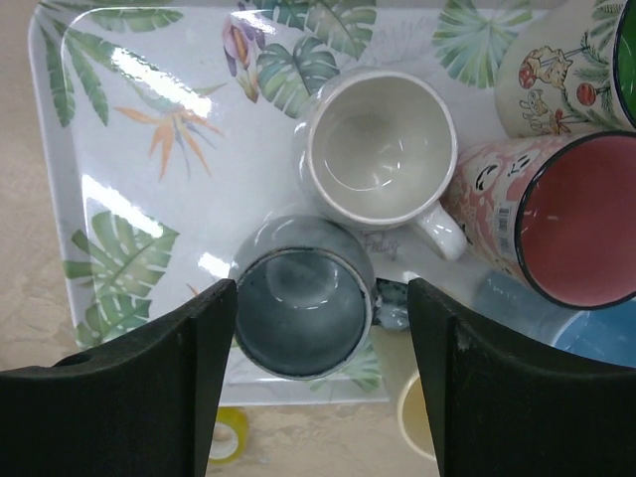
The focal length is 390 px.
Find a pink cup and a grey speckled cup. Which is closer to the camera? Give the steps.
Pink cup: pixel (544, 206), depth ~ 26.9 cm
Grey speckled cup: pixel (310, 305), depth ~ 30.0 cm
Depths: 26.9 < 30.0
Closer to the camera: pink cup
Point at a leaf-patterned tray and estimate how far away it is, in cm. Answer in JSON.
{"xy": [171, 99], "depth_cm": 27.2}
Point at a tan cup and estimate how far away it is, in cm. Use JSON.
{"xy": [392, 345], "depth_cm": 26.3}
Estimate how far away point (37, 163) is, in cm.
28.3
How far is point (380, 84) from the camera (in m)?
0.20
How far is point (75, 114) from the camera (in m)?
0.27
